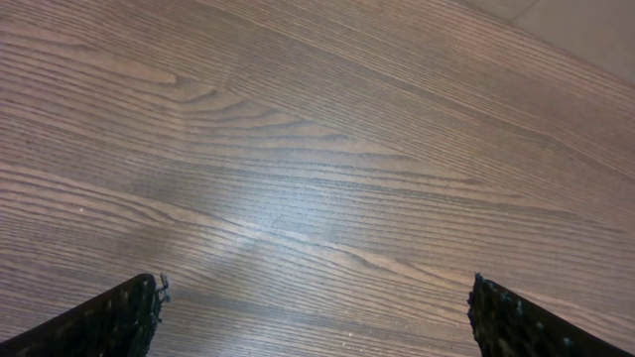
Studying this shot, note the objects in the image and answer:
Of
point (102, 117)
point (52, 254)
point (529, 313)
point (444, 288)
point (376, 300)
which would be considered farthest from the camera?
point (444, 288)

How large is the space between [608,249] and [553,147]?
0.543 ft

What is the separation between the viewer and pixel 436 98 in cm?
41.1

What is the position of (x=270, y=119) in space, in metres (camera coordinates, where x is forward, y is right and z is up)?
(0.340, -0.051, 0.063)

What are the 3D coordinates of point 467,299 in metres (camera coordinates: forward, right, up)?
(0.372, 0.173, -0.140)

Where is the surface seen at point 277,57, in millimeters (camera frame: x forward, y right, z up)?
(355, -46, 135)

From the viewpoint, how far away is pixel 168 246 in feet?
0.95

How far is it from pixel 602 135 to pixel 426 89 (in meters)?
0.32

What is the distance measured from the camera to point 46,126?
0.911ft

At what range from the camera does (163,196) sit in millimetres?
296

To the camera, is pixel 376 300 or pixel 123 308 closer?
pixel 123 308

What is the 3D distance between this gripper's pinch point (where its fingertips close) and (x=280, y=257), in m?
0.23

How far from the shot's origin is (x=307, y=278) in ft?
1.05

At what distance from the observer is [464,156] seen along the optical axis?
408 millimetres

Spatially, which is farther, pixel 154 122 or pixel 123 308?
pixel 154 122

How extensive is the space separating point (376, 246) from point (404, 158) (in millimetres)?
109

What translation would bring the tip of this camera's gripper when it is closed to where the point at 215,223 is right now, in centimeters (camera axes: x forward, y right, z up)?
(21.0, -9.7, -0.8)

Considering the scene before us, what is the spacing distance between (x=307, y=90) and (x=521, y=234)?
0.33 meters

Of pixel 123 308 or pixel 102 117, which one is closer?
pixel 123 308

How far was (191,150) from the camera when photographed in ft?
1.02

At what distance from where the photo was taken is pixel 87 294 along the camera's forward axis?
265 millimetres

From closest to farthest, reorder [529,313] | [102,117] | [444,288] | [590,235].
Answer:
[529,313], [102,117], [444,288], [590,235]

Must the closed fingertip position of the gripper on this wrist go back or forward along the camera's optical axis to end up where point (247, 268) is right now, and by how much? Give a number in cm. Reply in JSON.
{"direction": "forward", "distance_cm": 21.1}

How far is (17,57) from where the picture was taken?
28.1cm

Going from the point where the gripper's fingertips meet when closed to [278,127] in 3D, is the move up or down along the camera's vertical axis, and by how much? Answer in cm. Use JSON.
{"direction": "up", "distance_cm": 8.9}

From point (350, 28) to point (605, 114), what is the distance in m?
0.44

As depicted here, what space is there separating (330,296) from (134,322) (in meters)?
0.26
